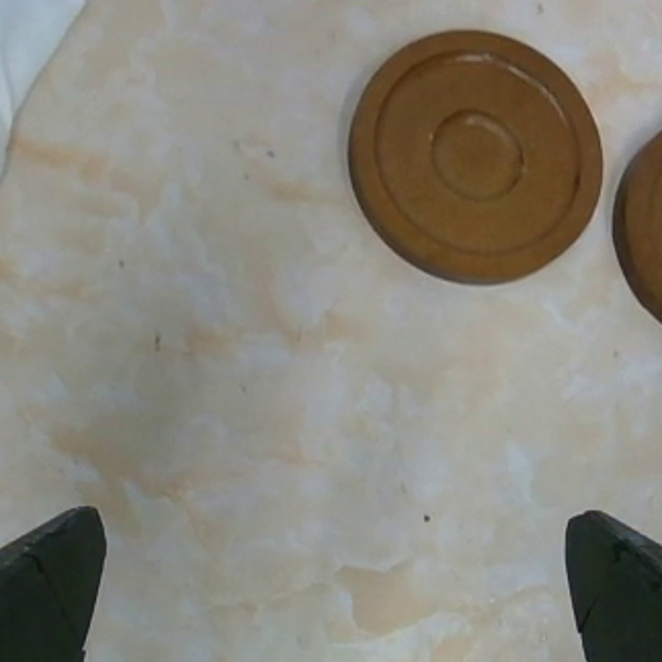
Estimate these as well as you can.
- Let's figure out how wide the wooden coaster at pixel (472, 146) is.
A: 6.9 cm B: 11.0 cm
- B
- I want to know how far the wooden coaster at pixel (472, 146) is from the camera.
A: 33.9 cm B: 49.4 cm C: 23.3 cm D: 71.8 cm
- A
